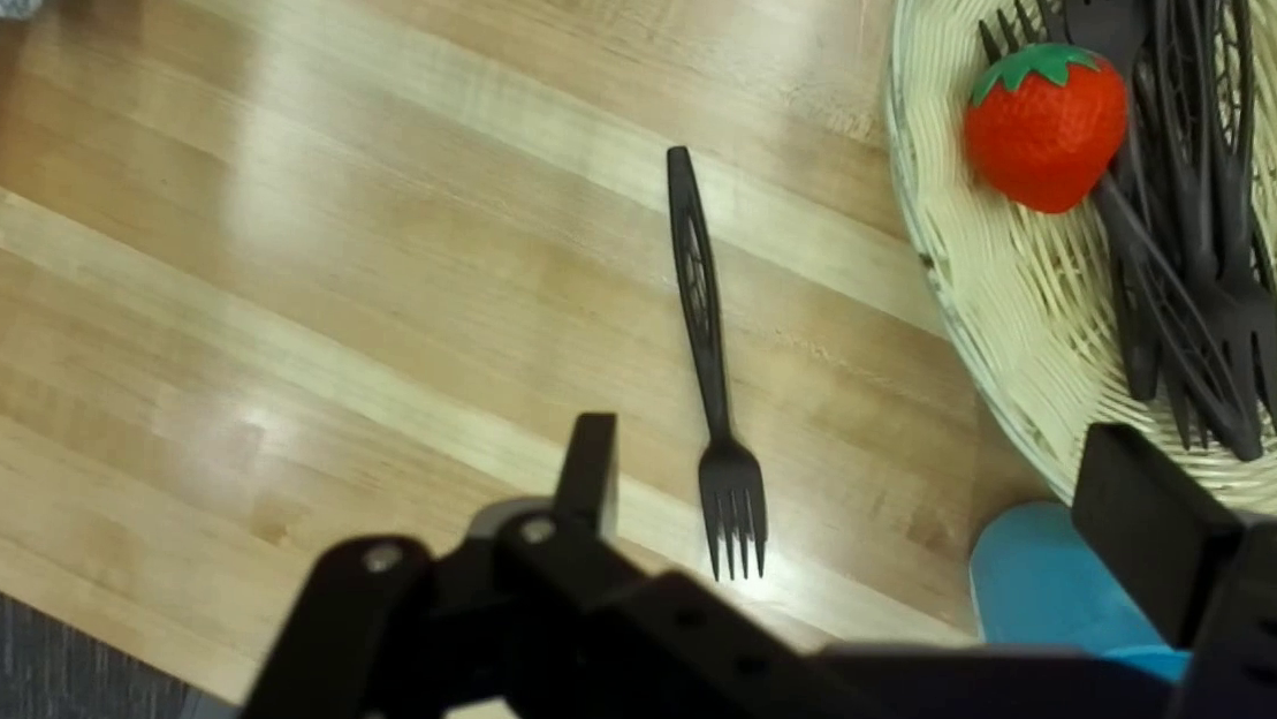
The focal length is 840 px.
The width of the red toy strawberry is forty-five millimetres.
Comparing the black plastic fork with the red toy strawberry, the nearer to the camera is the red toy strawberry.
